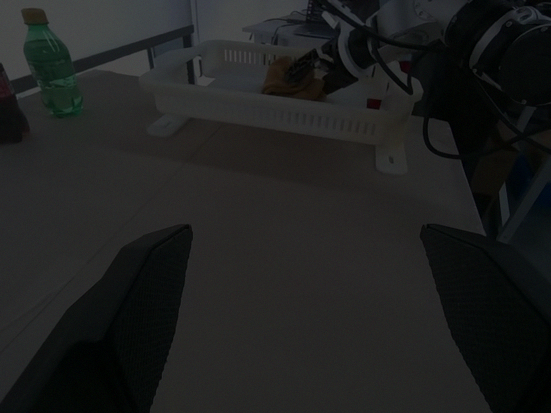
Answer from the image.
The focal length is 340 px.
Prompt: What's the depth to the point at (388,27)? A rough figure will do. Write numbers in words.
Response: Thirty-eight centimetres

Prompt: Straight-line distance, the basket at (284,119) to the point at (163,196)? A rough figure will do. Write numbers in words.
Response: Seventeen centimetres

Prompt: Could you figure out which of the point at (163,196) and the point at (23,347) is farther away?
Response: The point at (163,196)

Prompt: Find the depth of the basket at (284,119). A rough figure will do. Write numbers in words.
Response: Forty-two centimetres

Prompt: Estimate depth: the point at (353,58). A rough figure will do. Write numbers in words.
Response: Forty-three centimetres

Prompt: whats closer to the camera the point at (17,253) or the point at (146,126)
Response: The point at (17,253)

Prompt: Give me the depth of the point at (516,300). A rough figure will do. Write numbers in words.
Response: Six centimetres

